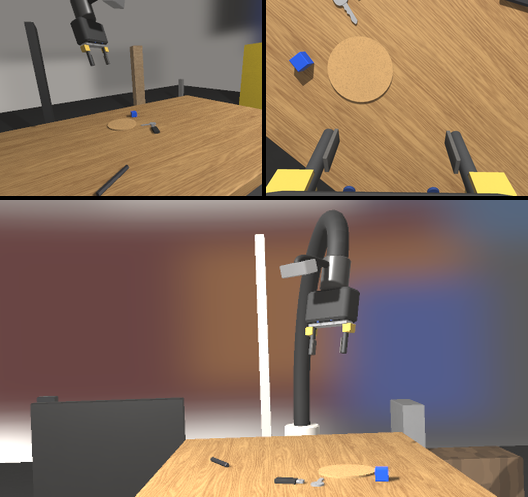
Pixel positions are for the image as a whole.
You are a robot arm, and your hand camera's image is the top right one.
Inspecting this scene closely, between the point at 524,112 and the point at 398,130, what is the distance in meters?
0.203

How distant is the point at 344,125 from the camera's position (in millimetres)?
372

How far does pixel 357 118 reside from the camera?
0.369 meters

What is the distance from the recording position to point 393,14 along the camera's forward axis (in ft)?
1.087

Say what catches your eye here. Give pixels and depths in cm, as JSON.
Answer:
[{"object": "block", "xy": [301, 61], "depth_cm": 32.8}, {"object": "key", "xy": [346, 8], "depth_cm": 32.8}, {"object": "coaster", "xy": [360, 69], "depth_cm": 34.6}]

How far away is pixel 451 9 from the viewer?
12.94 inches

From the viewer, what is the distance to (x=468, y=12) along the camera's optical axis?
12.96 inches

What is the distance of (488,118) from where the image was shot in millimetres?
366

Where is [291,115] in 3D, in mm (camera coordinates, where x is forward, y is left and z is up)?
(370, 171, -29)

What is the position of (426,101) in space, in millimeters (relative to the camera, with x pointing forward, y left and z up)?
(361, -47, -6)

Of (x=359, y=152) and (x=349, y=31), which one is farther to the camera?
(x=359, y=152)

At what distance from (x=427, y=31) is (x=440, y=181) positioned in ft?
0.829

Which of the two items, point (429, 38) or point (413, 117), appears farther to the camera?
point (413, 117)

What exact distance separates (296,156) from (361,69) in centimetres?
19.1

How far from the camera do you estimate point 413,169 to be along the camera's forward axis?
38.8 cm

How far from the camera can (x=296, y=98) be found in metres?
0.363

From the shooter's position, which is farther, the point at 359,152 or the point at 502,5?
the point at 359,152
